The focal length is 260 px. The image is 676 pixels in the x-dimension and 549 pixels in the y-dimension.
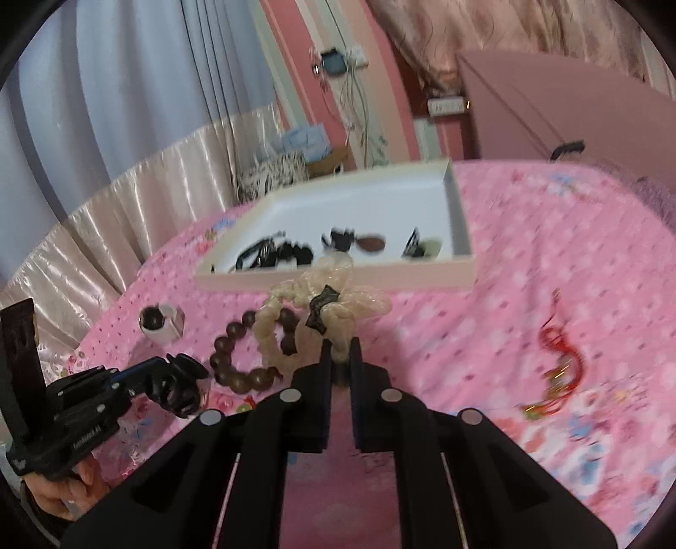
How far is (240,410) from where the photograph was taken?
172 mm

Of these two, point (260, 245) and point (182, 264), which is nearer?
point (260, 245)

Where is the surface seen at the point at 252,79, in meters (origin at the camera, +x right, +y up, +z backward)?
(-0.371, 0.850, -0.832)

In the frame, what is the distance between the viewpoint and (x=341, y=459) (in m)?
0.128

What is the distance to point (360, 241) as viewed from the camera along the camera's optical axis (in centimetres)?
28.9

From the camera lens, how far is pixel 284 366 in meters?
0.126

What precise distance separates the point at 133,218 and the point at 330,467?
70.5 cm

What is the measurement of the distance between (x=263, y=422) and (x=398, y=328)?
0.147 m

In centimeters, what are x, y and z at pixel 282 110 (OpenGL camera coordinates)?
(-25.3, 75.4, -98.3)

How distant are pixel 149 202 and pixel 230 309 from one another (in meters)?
0.503

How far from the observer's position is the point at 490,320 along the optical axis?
0.167 m

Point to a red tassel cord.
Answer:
[578,364]

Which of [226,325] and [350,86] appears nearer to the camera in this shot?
[226,325]

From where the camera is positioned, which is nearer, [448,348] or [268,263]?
[448,348]

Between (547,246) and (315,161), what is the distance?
2.700ft

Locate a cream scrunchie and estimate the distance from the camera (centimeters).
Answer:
(338, 296), 13.9 centimeters

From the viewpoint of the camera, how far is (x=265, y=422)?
6.2 centimetres

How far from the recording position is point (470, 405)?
12.9cm

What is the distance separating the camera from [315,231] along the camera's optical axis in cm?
35.6
